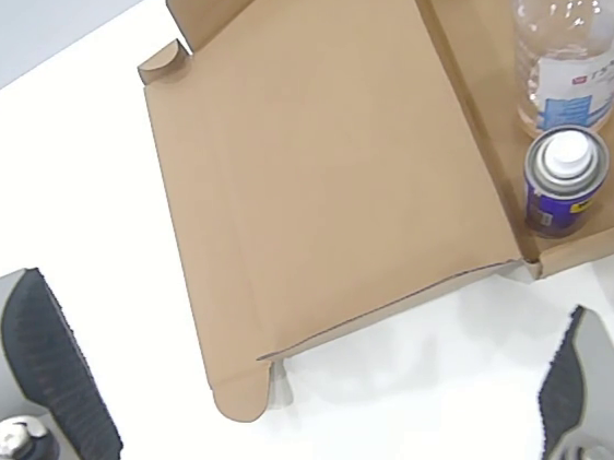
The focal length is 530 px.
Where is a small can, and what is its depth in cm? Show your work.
Position in the image: (566, 165)
Opposite edges: (524, 181), (603, 181)
Span in pixels = 603 - 524 = 79 px
Real span ≈ 4.1 cm
Distance from the camera = focal length * real span / span in pixels = 530 * 4.1 / 79 = 27.5 cm
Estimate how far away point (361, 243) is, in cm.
38.0
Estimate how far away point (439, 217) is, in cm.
34.8
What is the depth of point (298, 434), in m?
0.42
